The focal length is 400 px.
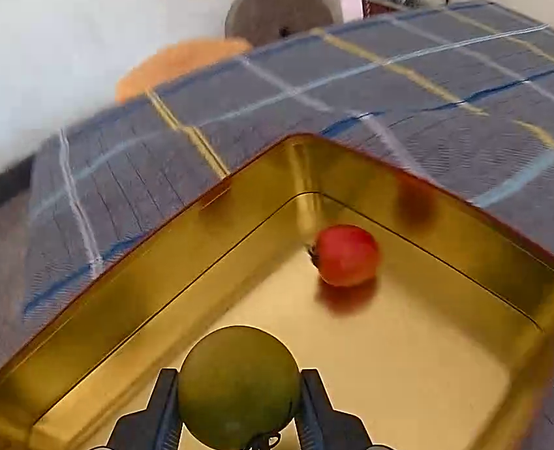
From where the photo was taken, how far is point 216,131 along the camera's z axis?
0.996ft

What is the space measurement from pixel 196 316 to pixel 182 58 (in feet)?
2.815

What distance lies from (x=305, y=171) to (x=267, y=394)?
160mm

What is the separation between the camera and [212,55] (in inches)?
34.62

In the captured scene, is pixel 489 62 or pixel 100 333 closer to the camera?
pixel 100 333

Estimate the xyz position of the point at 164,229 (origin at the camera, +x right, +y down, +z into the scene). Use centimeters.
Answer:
(-5.4, 0.2, 19.1)

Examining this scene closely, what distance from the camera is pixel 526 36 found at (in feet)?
1.422

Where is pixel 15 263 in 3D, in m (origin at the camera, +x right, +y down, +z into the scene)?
(-0.919, 0.110, 1.207)

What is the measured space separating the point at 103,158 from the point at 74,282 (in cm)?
12.4

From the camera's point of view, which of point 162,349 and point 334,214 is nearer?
point 162,349

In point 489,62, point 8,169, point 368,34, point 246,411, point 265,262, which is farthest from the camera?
point 8,169

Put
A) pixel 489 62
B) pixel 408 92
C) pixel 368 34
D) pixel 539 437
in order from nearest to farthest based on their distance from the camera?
pixel 539 437, pixel 408 92, pixel 489 62, pixel 368 34

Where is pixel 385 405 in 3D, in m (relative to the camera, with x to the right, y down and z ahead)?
(0.050, 0.079, 0.163)

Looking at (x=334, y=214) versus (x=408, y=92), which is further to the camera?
(x=408, y=92)

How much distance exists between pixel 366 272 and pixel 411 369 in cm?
5.2

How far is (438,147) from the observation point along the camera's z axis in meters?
0.266

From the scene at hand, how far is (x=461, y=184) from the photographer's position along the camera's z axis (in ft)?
0.817

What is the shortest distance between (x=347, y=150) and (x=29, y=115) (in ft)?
5.160

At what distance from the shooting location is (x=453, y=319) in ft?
0.607

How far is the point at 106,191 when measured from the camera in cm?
29.4

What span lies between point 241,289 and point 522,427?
0.156 meters

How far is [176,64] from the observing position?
0.886 metres

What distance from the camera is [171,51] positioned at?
96.2cm
